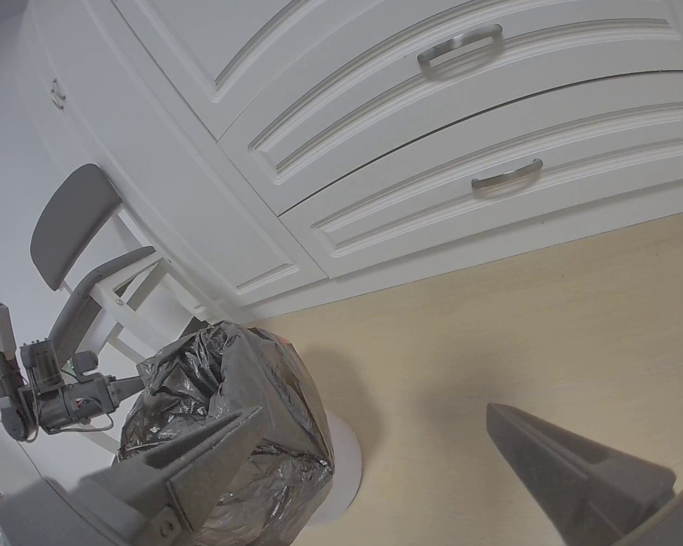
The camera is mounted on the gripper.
Query: Which is nearer in depth, the spot at (314, 330) or the spot at (363, 404)?
Result: the spot at (363, 404)
Query: I'm wondering how far the spot at (349, 357) is from the spot at (352, 356).
Result: 0.008 m
Query: Estimate the camera's range to the spot at (432, 341).
Result: 0.363 m
Query: Check which of the spot at (352, 356) and the spot at (164, 208) is farther from the camera.
Result: the spot at (164, 208)
Query: Depth of the spot at (349, 357) from the viewer?
Result: 0.456 m
Query: How far is the spot at (499, 168) from where the picture was taken?
Result: 0.284 m
Query: Distance from the spot at (314, 330) to the spot at (432, 341)?
Result: 0.312 m
